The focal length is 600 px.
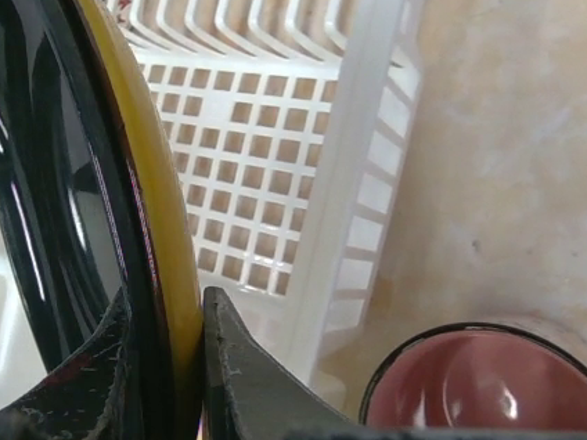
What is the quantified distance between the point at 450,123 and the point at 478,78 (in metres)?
0.028

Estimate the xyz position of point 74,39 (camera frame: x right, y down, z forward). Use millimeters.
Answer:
(-41, -34, 107)

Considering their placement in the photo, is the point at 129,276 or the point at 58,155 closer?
the point at 129,276

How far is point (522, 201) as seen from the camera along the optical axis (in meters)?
0.328

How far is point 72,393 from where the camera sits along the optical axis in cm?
7.9

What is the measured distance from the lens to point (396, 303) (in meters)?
0.350

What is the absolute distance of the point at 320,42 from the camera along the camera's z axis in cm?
38.0

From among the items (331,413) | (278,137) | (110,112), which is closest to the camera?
(331,413)

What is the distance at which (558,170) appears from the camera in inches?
12.73

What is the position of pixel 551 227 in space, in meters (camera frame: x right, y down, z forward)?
(0.126, 0.004, 0.322)

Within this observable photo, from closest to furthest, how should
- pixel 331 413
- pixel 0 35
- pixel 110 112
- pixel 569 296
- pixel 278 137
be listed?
pixel 331 413, pixel 110 112, pixel 0 35, pixel 569 296, pixel 278 137

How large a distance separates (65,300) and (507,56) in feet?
0.863

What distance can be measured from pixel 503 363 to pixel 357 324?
4.97 inches

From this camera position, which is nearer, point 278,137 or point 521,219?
point 521,219

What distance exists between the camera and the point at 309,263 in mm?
226

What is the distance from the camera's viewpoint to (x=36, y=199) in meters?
0.198

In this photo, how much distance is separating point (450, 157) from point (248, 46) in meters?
0.147

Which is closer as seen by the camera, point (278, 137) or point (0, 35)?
point (0, 35)

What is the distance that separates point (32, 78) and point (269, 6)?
24.4 centimetres

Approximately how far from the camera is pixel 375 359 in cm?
35.1

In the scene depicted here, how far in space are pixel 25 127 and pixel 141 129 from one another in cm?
10.5

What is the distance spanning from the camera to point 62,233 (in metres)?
0.194

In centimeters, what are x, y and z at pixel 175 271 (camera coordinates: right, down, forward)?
(-2.2, 0.9, 10.7)
